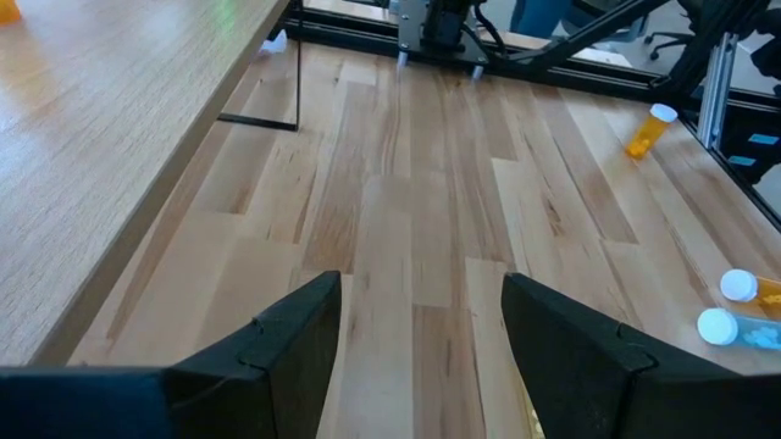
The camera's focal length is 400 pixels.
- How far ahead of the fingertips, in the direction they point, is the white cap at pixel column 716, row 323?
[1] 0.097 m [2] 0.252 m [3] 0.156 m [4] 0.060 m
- 3
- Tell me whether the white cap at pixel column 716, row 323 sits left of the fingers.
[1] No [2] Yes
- 1
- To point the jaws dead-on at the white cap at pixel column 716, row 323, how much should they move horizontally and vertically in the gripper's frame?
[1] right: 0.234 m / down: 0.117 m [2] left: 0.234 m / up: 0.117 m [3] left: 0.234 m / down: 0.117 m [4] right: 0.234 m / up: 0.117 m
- 1
